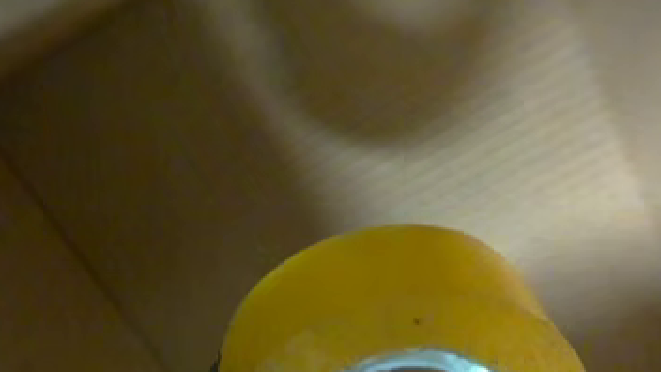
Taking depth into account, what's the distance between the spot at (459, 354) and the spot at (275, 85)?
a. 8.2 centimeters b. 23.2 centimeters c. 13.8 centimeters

a

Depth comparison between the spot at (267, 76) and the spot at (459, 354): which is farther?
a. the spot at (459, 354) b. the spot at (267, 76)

b

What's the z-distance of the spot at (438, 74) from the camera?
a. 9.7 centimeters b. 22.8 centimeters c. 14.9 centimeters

c

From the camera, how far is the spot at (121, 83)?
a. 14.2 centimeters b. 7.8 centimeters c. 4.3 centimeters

a

